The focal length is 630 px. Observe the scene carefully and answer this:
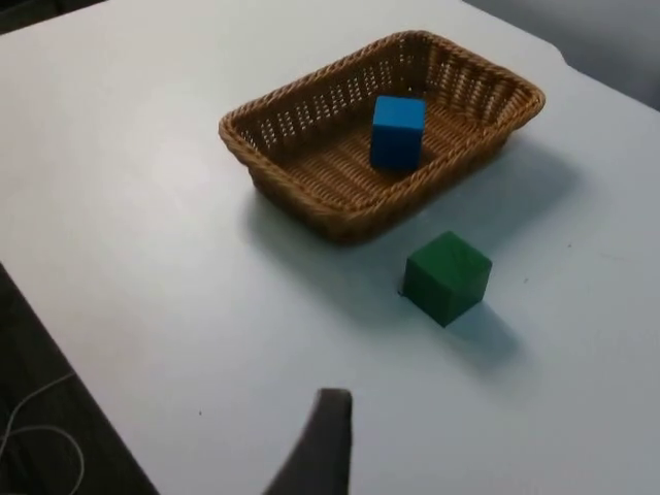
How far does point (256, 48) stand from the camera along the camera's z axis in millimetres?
816

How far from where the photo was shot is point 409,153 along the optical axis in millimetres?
623

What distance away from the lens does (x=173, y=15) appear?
0.868 metres

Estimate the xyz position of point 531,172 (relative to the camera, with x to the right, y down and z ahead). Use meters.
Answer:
(0.212, -0.097, 0.662)

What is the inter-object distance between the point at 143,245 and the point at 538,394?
14.29 inches

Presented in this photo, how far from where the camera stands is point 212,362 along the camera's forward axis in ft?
1.630

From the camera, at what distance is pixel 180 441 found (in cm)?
45.2

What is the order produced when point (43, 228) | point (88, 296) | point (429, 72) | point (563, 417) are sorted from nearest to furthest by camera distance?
point (563, 417)
point (88, 296)
point (43, 228)
point (429, 72)

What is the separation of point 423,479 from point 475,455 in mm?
43

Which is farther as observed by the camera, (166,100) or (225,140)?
(166,100)

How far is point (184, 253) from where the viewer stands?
0.574 m

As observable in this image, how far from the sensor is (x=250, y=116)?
616mm

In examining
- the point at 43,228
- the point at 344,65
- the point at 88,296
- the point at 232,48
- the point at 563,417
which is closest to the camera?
the point at 563,417

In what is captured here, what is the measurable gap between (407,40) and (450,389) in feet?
1.387

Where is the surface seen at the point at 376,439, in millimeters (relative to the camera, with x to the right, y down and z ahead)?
(35, 126, 456)

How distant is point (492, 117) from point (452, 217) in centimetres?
14.9

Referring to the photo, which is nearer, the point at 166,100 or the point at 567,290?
the point at 567,290

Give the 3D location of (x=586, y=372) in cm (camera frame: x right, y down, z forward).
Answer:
(20.2, 8.4, 49.8)

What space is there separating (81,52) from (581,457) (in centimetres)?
72.7

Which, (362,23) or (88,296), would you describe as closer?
(88,296)

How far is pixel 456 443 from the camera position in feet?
1.492

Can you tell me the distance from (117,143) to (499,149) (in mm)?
410

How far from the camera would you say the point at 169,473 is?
0.436 metres
